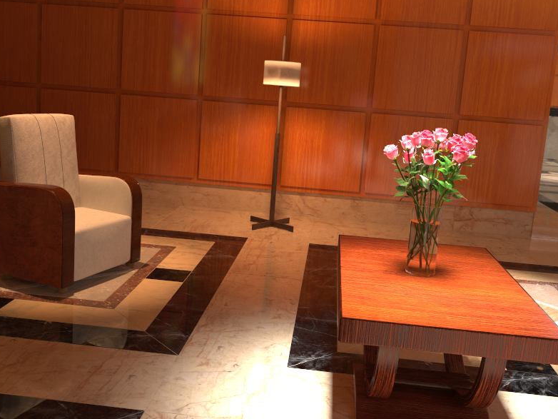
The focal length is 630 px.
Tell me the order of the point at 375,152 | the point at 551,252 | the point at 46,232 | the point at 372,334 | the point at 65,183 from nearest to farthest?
the point at 372,334, the point at 46,232, the point at 65,183, the point at 551,252, the point at 375,152

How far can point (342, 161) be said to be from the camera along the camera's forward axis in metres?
5.97

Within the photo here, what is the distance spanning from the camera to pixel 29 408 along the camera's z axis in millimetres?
2386

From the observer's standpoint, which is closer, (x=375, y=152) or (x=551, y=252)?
(x=551, y=252)

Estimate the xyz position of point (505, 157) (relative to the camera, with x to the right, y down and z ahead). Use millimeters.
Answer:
(2087, -481, 5821)

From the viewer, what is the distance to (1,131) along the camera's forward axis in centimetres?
368

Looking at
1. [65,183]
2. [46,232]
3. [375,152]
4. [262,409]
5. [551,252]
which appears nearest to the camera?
[262,409]

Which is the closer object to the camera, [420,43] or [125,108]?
[420,43]

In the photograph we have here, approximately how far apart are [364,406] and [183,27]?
4.33 m

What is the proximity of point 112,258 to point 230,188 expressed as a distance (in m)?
2.38

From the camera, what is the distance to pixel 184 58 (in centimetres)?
592

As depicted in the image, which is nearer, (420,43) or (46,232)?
(46,232)

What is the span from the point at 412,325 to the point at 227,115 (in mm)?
4246

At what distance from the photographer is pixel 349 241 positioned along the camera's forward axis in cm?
305

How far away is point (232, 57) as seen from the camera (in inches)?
231

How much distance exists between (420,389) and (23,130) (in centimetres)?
264

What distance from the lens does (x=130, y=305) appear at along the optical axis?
3499 millimetres

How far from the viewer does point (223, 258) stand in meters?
4.54

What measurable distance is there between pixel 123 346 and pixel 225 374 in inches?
21.3

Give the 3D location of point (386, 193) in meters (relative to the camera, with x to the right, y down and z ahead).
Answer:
(1.02, -0.15, 5.99)

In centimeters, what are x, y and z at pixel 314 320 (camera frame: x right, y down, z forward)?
(19, 60, 348)

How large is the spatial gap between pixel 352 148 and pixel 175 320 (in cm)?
310

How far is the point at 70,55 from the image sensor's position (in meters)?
6.01
